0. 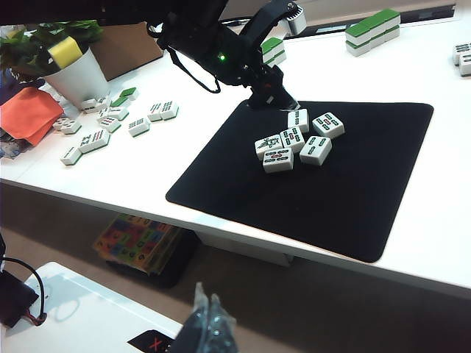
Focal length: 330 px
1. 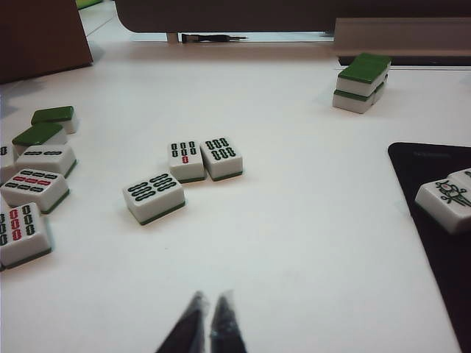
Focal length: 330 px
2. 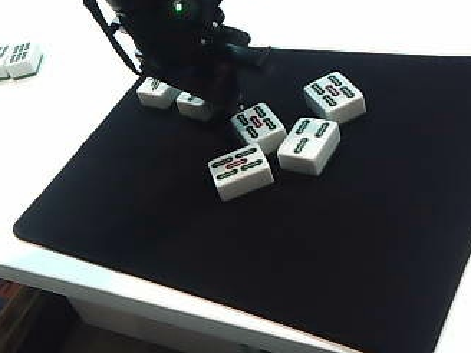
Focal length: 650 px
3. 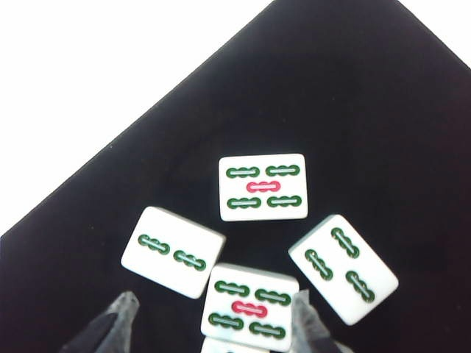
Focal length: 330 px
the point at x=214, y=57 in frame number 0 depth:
0.412 m
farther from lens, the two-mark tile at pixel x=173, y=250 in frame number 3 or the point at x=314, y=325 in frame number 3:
the two-mark tile at pixel x=173, y=250 in frame number 3
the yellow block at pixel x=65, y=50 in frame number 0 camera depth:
0.896 m
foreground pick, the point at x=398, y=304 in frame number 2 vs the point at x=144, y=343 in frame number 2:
the point at x=398, y=304 in frame number 2
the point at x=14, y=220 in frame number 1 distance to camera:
0.270 m
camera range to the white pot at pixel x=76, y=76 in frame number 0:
0.933 m
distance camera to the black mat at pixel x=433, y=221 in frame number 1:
0.278 m
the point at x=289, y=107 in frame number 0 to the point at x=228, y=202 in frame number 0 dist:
0.172 m
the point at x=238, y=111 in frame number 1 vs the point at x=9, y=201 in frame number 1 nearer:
the point at x=9, y=201 in frame number 1
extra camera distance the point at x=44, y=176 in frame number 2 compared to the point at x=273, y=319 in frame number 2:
0.179 m
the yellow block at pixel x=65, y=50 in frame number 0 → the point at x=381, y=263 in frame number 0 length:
0.920 m
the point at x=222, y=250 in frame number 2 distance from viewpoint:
0.486 m
